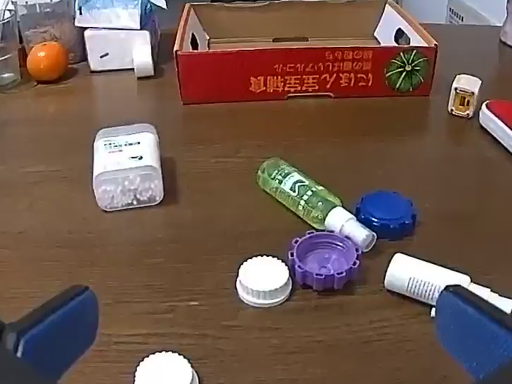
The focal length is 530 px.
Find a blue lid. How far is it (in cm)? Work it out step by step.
Location: (385, 214)
Endpoints: (355, 215), (417, 215)
Size in the image = 417 - 355 = 62 px
Actual size ≈ 5.4 cm
Distance from the camera = focal length × actual size / size in the image = 530 × 5.4 / 62 = 46.2 cm
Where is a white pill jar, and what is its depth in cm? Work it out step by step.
Location: (128, 167)
Endpoints: (91, 171), (161, 163)
Size in the image = √((161 - 91)² + (171 - 163)²) = 70 px
Actual size ≈ 6.6 cm
Distance from the camera = focal length × actual size / size in the image = 530 × 6.6 / 70 = 50.0 cm
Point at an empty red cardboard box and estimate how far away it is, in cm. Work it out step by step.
Location: (307, 74)
Endpoints: (172, 55), (438, 46)
Size in the image = √((438 - 172)² + (55 - 46)²) = 266 px
Actual size ≈ 33.3 cm
Distance from the camera = focal length × actual size / size in the image = 530 × 33.3 / 266 = 66.3 cm
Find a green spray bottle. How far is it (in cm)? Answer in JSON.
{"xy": [312, 192], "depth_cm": 45.1}
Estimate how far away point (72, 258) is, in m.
0.423
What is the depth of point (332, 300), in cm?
38.6
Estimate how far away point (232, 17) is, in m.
0.831
